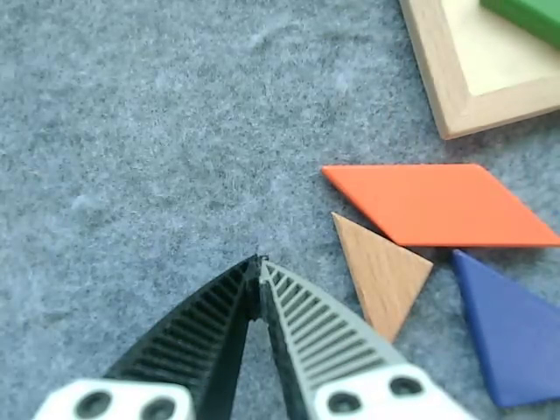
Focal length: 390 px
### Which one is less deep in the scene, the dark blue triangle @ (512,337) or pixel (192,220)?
the dark blue triangle @ (512,337)

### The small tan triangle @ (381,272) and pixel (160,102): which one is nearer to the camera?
the small tan triangle @ (381,272)

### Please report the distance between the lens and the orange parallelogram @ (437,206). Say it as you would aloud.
twelve centimetres

